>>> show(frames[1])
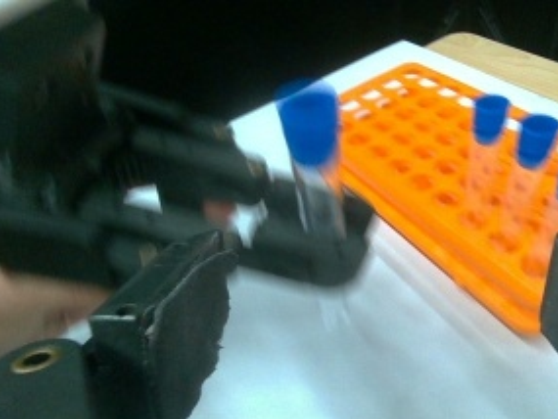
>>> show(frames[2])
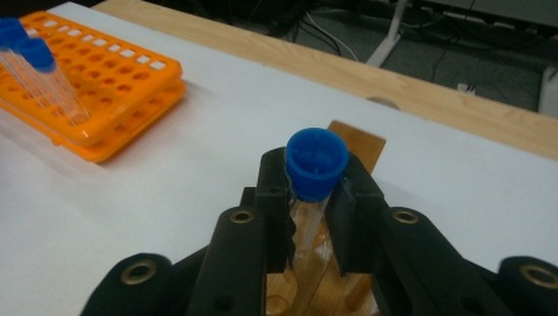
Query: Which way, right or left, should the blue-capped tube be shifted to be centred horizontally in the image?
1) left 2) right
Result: 2
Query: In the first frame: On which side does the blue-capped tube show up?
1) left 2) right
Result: 2
